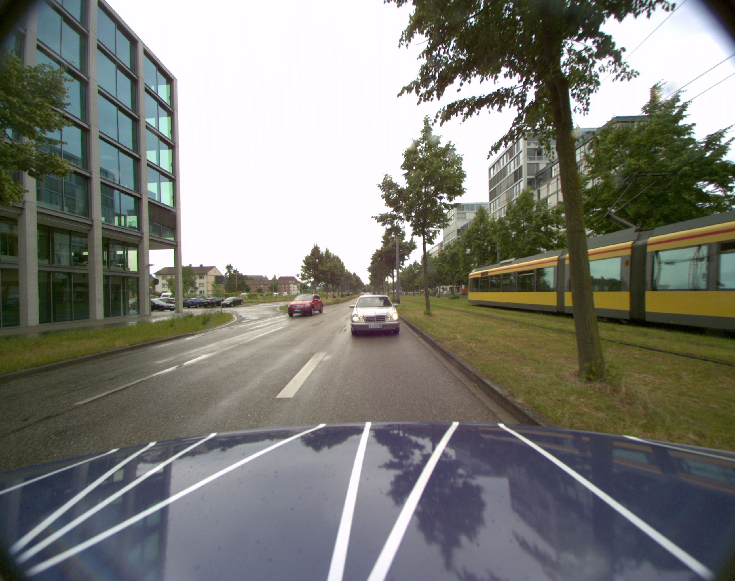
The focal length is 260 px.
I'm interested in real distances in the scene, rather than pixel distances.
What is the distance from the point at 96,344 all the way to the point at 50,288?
17.3 metres

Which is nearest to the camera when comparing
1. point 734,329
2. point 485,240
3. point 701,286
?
point 734,329

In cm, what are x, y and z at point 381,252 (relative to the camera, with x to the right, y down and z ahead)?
(159, -517, 3228)

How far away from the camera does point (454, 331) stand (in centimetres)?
891

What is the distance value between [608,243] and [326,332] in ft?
38.1

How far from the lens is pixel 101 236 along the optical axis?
19371 mm

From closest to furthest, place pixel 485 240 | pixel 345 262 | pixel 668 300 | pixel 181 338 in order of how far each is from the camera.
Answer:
pixel 668 300 → pixel 181 338 → pixel 485 240 → pixel 345 262

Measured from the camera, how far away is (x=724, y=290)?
256 inches

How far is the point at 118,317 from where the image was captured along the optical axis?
22.6 meters

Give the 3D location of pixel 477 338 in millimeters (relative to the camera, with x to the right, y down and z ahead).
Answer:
(3318, 1367, 7846)

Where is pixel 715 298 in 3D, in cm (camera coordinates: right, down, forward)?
(888, 12, 661)

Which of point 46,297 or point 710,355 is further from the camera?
point 46,297

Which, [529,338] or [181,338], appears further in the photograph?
[181,338]

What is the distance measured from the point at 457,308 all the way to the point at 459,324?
10.2 m

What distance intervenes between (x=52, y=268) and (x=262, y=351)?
70.8ft

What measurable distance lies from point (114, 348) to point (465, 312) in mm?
17360

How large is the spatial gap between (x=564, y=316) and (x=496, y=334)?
25.6 ft

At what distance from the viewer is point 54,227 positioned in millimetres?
17711

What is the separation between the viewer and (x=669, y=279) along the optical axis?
303 inches

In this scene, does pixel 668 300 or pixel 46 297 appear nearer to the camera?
pixel 668 300

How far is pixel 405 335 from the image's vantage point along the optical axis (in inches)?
387

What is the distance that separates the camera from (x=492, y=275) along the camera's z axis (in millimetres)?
18830

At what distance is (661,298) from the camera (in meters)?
7.83
